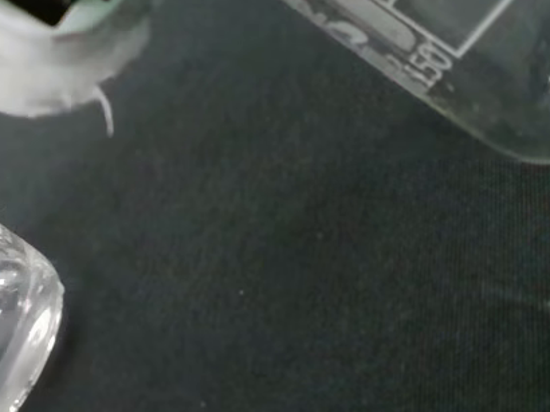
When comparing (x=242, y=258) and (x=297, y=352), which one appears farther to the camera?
(x=242, y=258)

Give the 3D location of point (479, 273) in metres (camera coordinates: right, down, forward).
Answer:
(0.032, 0.011, 0.132)

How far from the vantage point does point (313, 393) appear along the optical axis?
0.14 metres

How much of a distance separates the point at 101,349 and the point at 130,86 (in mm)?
104

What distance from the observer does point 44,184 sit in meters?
0.26

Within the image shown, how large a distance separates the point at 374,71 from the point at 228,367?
7.2 cm

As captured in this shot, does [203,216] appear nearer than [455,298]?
No

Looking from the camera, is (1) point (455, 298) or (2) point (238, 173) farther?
(2) point (238, 173)

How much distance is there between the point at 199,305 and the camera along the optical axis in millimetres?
172

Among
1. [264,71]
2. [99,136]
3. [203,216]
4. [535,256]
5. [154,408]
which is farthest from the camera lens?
[99,136]

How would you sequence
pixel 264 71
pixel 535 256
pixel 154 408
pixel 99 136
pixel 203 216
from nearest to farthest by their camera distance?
pixel 535 256, pixel 154 408, pixel 203 216, pixel 264 71, pixel 99 136

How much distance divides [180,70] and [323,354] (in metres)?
0.13

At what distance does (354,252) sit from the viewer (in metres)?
0.15

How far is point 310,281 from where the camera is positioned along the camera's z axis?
0.508 feet

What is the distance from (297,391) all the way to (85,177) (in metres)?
0.12

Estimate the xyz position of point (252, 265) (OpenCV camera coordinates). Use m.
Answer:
(-0.005, 0.012, 0.168)

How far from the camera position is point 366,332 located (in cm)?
13.9

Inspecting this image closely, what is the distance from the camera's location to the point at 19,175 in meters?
0.28

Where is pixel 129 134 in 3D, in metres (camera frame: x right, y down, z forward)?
(-0.043, -0.021, 0.240)

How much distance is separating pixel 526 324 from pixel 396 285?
25 millimetres

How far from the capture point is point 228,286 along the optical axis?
0.17 metres

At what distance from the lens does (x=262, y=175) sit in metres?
0.18

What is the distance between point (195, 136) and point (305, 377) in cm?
9.1
